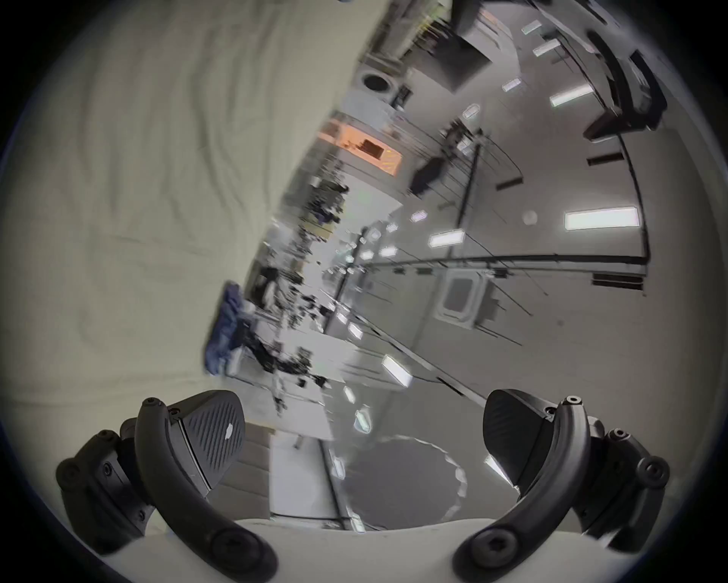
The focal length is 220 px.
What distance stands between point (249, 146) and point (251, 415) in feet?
9.739

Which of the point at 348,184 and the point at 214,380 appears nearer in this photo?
the point at 214,380

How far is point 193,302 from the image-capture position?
0.374 metres

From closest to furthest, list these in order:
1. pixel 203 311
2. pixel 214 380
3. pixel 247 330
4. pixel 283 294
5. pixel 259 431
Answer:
1. pixel 203 311
2. pixel 214 380
3. pixel 259 431
4. pixel 247 330
5. pixel 283 294

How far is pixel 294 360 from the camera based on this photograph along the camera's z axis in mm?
2705

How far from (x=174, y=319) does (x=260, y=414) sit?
2799mm

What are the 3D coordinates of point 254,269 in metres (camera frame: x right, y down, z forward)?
(-1.718, -0.362, 3.123)

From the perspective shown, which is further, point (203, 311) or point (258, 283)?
point (258, 283)

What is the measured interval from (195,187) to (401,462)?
180.6 cm

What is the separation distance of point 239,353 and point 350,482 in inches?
75.95

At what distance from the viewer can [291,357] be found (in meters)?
2.769

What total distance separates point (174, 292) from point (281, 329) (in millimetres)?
3747

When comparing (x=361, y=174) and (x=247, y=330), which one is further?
(x=361, y=174)

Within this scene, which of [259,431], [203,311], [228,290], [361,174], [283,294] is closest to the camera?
[203,311]

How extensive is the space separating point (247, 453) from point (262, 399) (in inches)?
94.16

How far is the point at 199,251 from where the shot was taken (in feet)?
1.055

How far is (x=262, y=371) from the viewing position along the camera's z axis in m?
3.552

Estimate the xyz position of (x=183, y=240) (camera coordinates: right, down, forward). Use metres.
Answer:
(-0.276, -0.079, 0.249)

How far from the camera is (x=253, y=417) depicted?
7.292ft

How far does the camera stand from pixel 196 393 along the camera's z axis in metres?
0.549

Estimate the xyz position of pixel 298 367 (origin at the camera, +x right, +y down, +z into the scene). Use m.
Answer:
(-0.837, 0.967, 2.602)

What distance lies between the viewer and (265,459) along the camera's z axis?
0.766 m

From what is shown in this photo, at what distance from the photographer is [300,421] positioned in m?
2.657
